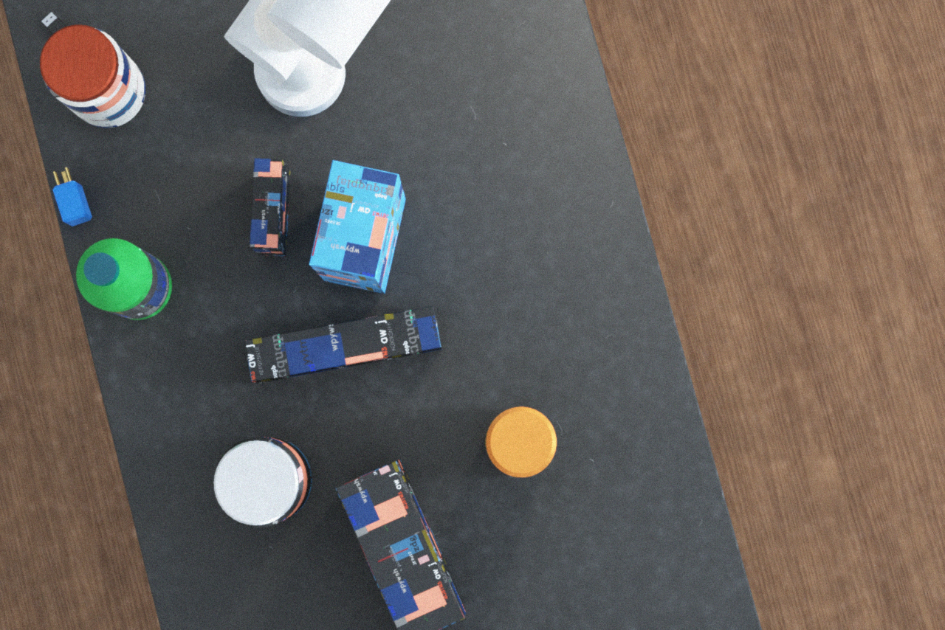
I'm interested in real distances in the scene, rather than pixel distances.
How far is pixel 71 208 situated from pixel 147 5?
229 mm

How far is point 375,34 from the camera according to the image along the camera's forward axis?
1.627m

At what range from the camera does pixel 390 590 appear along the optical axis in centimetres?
149.0

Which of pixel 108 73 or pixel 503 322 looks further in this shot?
pixel 503 322

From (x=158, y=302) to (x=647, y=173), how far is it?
896 mm

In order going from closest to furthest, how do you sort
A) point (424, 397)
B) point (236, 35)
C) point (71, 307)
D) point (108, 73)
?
point (236, 35) < point (108, 73) < point (424, 397) < point (71, 307)

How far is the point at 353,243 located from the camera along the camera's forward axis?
57.31 inches

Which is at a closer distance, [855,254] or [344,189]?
[344,189]

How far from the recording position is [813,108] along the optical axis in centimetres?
224.7

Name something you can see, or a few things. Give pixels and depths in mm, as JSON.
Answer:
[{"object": "bottle", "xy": [123, 279], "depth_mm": 1466}, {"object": "charger", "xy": [71, 201], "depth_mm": 1582}]

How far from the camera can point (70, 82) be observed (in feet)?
4.899

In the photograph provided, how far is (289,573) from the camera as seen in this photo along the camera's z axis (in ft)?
5.196

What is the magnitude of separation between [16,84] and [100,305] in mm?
882

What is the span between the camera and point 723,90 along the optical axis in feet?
7.378

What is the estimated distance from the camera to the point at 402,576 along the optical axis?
1491 mm

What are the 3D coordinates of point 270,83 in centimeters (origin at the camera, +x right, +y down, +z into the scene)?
(-20.3, -23.3, 158.8)

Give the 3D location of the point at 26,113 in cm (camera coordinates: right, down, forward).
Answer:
(-63.5, -28.7, 224.6)

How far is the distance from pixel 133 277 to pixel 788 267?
107.3cm
